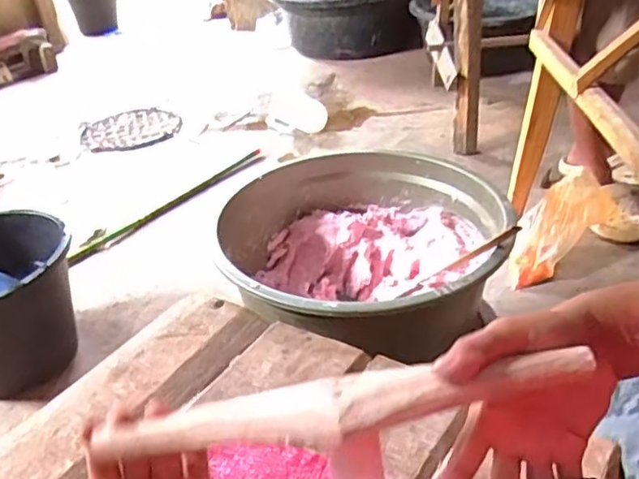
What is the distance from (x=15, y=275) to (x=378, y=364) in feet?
2.871

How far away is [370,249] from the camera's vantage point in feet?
3.179

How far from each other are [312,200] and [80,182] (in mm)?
1152

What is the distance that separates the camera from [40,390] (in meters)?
1.112

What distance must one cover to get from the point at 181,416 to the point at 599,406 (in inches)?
10.36

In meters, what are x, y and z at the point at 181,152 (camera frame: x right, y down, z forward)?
(-0.467, -0.295, 2.053)

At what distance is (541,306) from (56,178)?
1.472m

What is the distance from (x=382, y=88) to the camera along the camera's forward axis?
2148mm

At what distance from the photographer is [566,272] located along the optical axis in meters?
1.261

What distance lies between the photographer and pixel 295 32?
238.8 centimetres

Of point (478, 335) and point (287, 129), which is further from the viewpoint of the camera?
point (287, 129)

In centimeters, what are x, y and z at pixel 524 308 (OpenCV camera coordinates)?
(41.0, 13.8, 123.0)

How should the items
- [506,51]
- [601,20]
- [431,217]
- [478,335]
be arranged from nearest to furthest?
[478,335], [431,217], [601,20], [506,51]

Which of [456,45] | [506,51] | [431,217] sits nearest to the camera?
[431,217]

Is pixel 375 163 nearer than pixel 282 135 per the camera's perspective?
Yes

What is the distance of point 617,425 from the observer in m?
0.545

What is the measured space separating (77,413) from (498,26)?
5.582 feet

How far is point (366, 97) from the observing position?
210.4cm

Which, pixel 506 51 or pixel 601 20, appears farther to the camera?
pixel 506 51

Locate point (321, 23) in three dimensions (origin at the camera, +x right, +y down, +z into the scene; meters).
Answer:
(0.006, -0.793, 2.239)

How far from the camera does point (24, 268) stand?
3.993 ft

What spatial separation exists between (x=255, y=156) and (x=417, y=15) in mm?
822

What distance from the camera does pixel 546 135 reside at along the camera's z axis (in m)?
1.257
